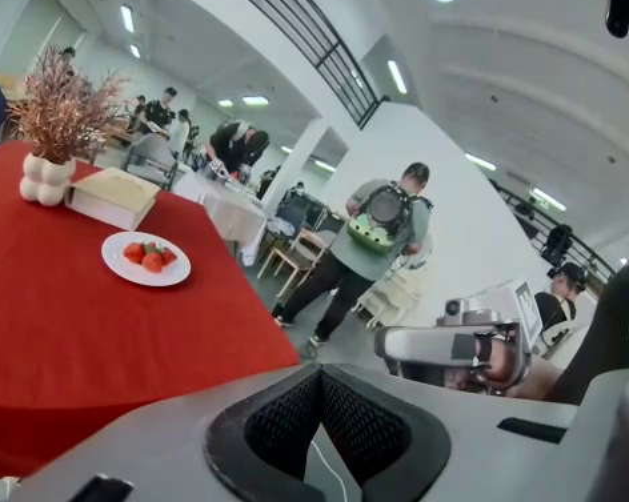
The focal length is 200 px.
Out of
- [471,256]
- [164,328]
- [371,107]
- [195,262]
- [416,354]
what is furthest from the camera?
[371,107]

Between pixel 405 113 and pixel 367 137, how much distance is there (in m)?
0.93

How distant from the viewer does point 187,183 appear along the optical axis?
149.4 cm

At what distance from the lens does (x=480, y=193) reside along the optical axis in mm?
2505

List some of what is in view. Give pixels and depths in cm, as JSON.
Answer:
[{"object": "plate", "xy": [147, 257], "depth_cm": 26.0}]

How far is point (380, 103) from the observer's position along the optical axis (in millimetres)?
3687

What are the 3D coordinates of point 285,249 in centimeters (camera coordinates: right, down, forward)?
(-31.8, -1.7, 221.8)

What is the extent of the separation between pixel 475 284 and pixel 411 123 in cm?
305.6

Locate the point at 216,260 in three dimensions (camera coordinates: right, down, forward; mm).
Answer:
(-227, 20, 439)

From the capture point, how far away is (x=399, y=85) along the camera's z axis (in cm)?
344.8

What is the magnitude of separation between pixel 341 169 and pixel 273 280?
8.551 ft

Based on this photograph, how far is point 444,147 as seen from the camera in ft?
9.53

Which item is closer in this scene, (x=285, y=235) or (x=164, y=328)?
(x=164, y=328)

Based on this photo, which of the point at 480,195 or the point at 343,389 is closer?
the point at 343,389

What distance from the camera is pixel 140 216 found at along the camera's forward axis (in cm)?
35.0

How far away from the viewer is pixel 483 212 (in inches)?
96.44

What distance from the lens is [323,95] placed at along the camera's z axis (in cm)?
290.9

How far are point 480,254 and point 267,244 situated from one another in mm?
2954
